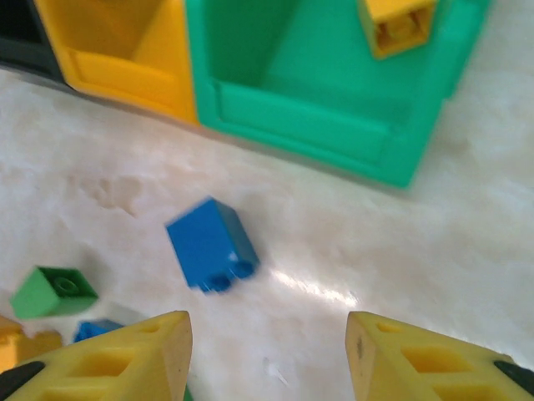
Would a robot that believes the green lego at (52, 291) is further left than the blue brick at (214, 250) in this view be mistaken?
No

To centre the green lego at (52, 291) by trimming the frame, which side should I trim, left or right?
Right

